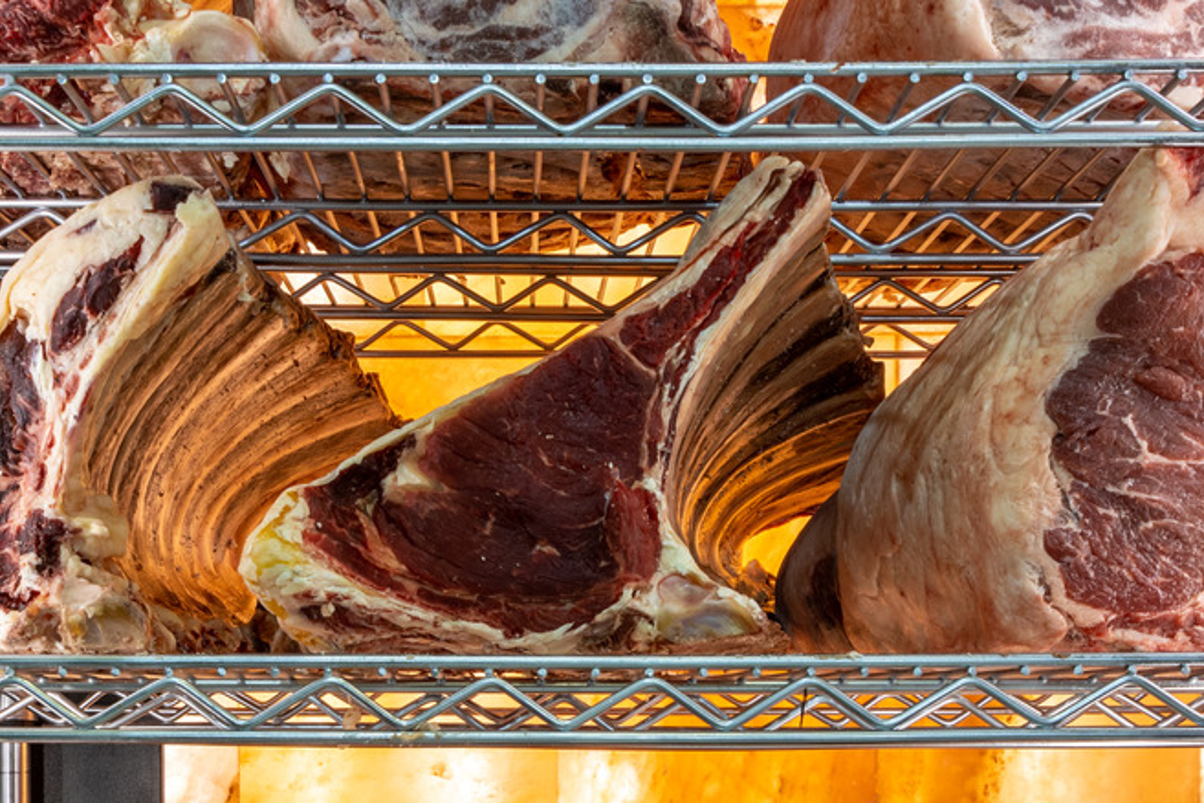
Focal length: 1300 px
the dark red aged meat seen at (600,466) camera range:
565mm
